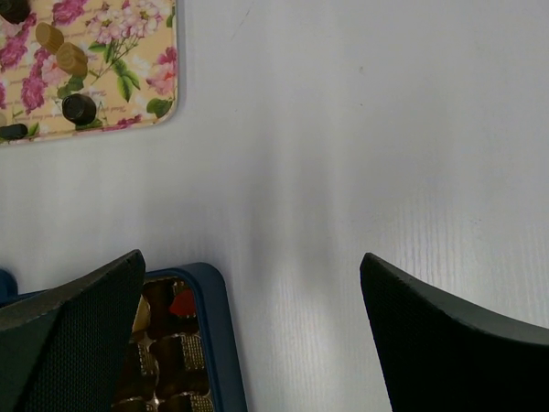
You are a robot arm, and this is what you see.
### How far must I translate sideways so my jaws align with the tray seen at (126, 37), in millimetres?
left 118

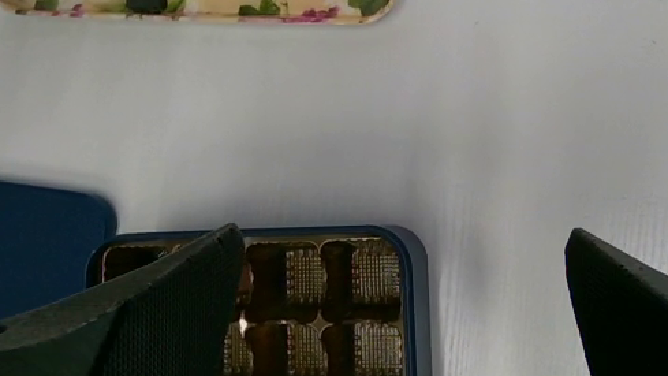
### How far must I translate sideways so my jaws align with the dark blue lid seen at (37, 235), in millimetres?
left 257

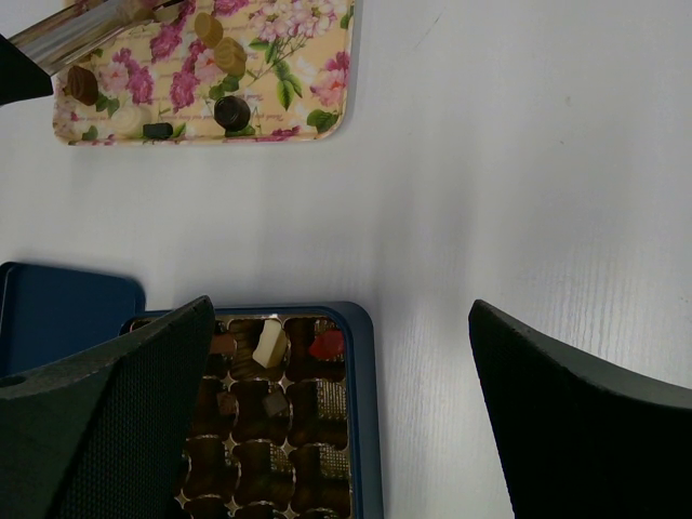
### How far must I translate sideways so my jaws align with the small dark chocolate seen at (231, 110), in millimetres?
left 91

